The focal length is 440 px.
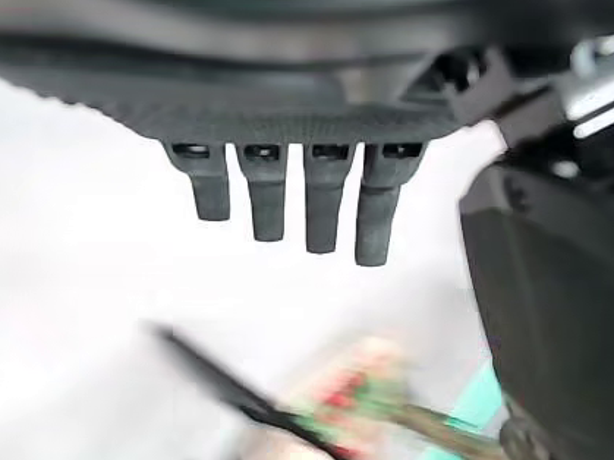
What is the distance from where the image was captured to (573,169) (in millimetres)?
60

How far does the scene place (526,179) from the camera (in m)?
0.063

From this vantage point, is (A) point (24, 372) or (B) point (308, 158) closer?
(B) point (308, 158)

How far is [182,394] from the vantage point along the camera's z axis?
0.843 metres

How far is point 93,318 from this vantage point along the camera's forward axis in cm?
65.5

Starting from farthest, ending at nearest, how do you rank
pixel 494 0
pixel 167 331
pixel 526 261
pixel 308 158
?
pixel 167 331, pixel 308 158, pixel 526 261, pixel 494 0

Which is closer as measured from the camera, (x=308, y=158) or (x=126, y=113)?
(x=126, y=113)

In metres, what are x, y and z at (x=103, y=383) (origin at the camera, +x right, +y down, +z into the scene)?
(-0.337, 0.253, 0.699)

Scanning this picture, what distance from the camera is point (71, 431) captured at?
67.7 cm

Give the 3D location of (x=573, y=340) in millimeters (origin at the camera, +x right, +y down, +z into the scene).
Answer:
(39, 16, 66)

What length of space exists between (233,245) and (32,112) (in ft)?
1.302

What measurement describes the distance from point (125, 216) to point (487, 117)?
655 mm

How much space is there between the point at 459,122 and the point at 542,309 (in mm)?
32

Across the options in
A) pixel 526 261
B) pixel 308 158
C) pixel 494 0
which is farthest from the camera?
pixel 308 158

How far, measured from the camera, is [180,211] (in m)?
0.728

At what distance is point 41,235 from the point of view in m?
0.568

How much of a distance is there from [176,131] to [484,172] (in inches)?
2.16

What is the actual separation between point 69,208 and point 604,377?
2.092ft

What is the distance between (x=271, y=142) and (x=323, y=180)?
0.037 m

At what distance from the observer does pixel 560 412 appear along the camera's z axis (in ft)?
0.244

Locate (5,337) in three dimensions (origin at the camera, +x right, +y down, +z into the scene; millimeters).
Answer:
(-402, 143, 564)

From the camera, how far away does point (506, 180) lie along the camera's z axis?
67mm

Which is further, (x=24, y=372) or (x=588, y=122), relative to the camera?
(x=24, y=372)
